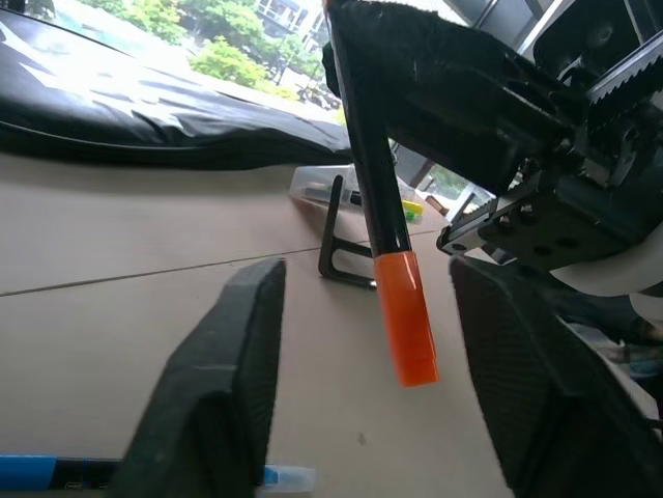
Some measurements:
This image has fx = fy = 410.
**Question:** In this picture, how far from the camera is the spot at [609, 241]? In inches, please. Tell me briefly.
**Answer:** In this image, the depth of the spot at [609, 241] is roughly 4.4 inches.

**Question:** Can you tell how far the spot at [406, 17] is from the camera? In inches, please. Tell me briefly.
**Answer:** The depth of the spot at [406, 17] is 4.2 inches.

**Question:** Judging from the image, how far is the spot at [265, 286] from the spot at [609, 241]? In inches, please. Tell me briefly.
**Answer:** As the crow flies, the spot at [265, 286] to the spot at [609, 241] is 3.7 inches.

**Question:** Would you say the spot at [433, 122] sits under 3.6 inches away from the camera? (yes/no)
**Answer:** no

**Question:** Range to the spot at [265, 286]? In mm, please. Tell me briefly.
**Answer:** Seen from the camera, the spot at [265, 286] lies at a depth of 91 millimeters.

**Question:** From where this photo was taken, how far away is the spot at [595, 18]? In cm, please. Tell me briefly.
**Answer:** The range from the camera to the spot at [595, 18] is 13.2 centimeters.

